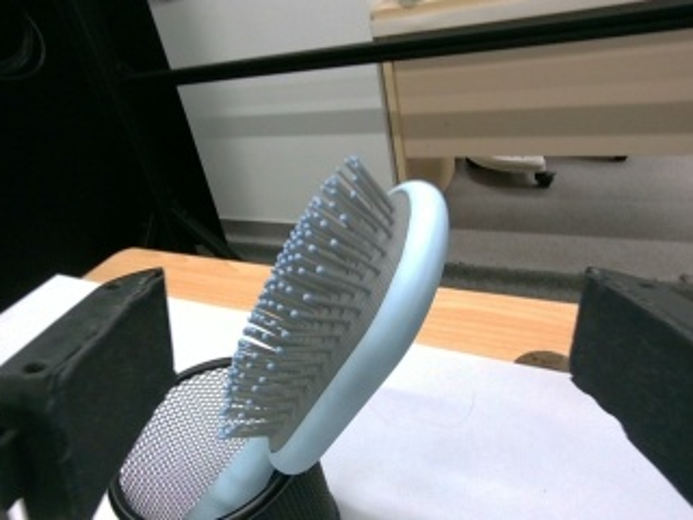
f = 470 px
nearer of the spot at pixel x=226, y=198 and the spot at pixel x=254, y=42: the spot at pixel x=254, y=42
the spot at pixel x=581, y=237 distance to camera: 1.47 m
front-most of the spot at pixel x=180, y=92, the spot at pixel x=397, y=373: the spot at pixel x=397, y=373
